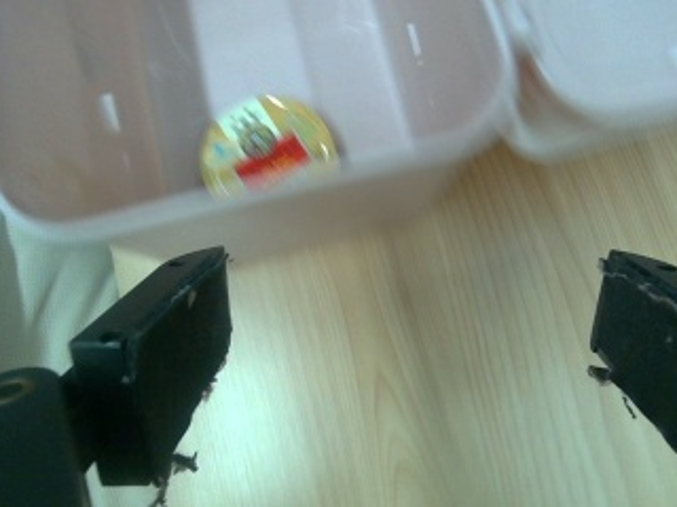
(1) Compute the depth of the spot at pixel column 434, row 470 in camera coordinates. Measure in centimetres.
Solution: 23.9 cm
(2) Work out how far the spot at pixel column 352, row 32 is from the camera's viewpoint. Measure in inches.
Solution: 10.9 in
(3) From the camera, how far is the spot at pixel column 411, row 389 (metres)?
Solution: 0.245 m
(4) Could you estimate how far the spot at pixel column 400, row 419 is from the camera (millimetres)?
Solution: 243 mm
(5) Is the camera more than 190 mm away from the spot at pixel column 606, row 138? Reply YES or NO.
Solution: YES
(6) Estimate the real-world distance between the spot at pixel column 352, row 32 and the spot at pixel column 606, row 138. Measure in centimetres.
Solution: 16.3 cm
